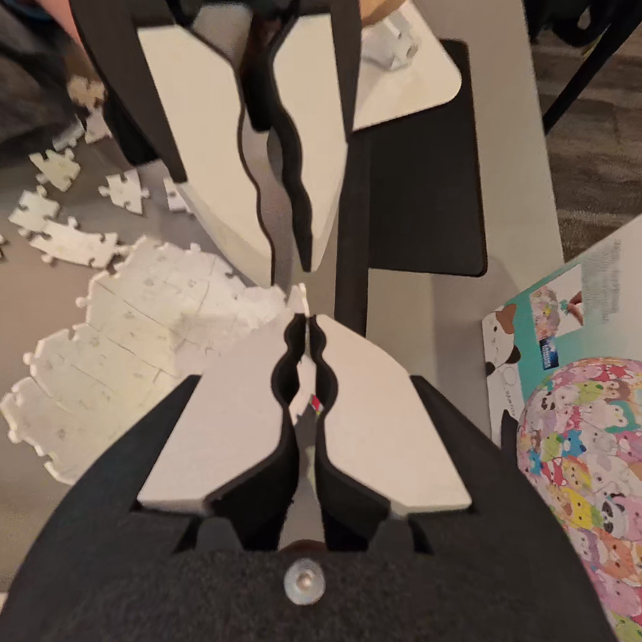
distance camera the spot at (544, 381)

around 188 mm

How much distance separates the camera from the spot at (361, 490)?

around 64 mm

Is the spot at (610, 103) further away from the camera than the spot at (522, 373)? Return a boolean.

true

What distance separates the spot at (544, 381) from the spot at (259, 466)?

around 180 mm

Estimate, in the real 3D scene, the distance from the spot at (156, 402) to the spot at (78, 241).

around 141 mm

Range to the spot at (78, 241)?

around 249 mm

